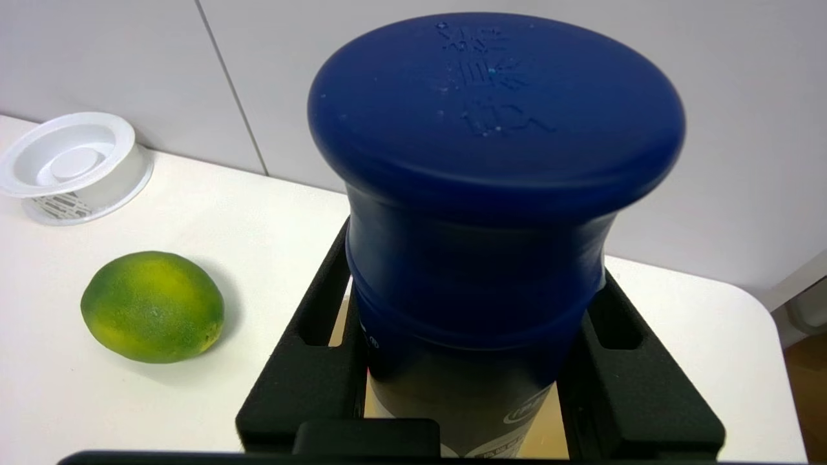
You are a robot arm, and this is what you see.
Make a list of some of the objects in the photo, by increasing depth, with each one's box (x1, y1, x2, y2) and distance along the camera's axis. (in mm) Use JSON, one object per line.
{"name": "green lime", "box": [81, 251, 224, 363], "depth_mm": 233}
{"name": "white plastic container", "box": [0, 112, 153, 225], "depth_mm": 357}

